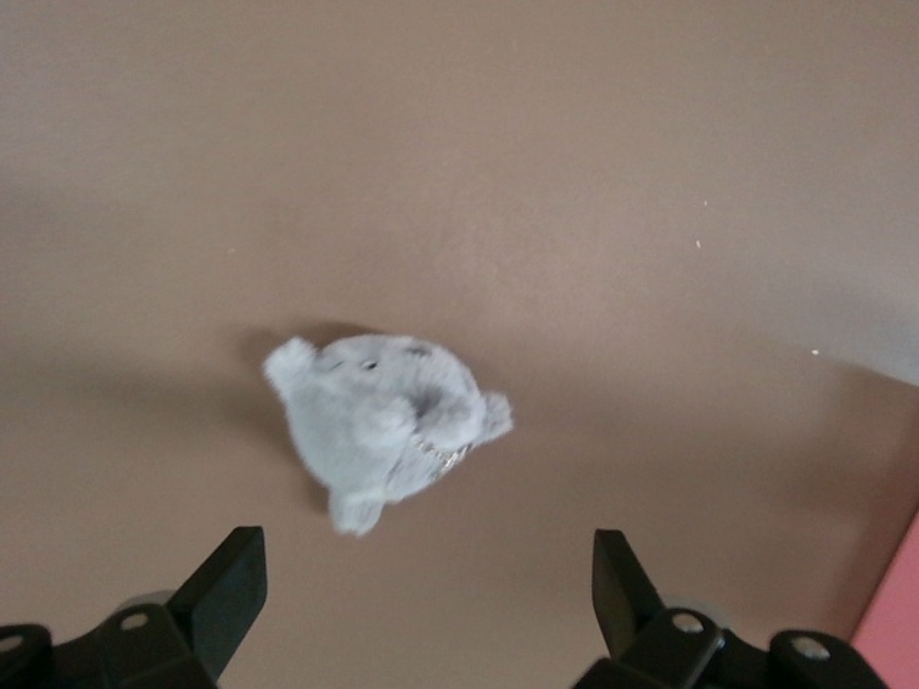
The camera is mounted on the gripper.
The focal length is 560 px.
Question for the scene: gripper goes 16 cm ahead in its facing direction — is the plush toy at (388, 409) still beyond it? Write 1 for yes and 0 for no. 0
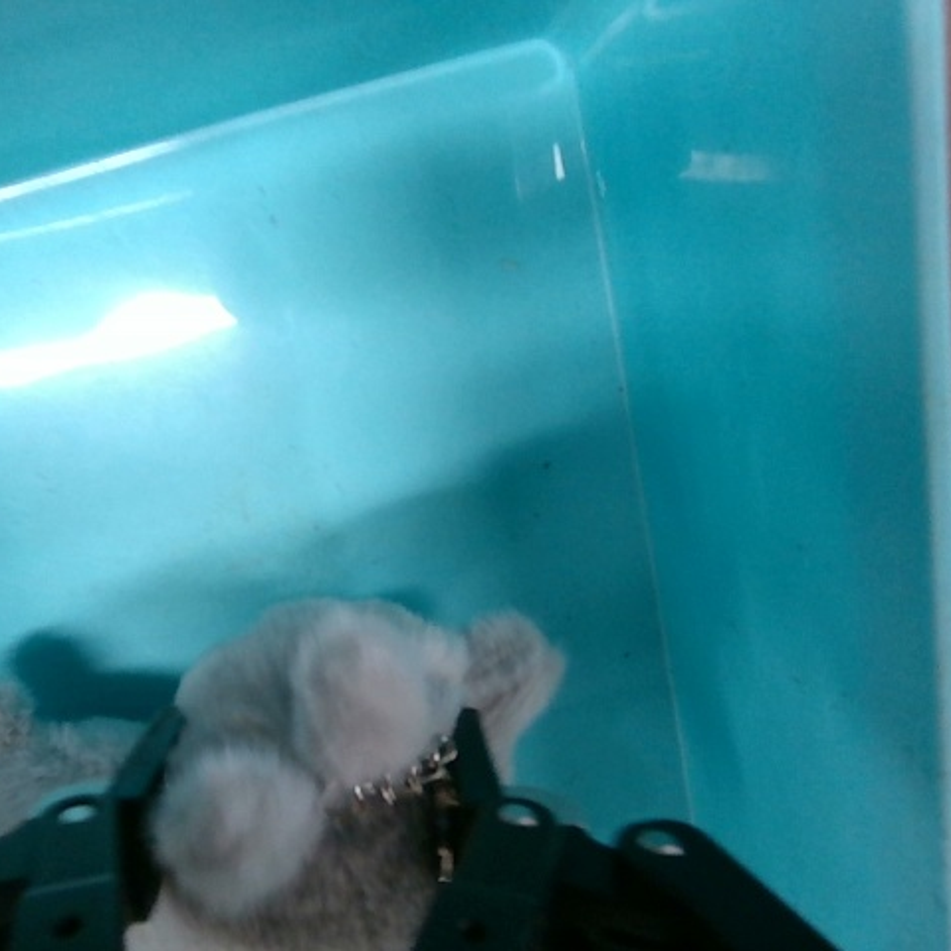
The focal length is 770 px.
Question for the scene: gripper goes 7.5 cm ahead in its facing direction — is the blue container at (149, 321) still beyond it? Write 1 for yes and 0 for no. 0
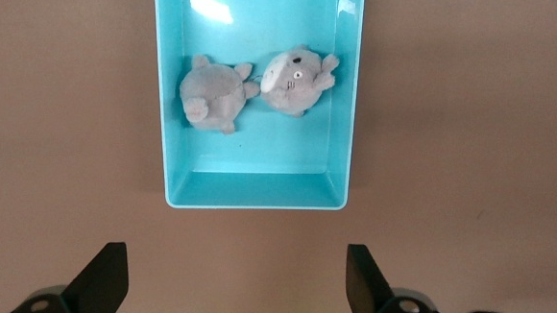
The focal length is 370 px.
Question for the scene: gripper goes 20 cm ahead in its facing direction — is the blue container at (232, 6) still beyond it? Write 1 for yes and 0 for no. 1
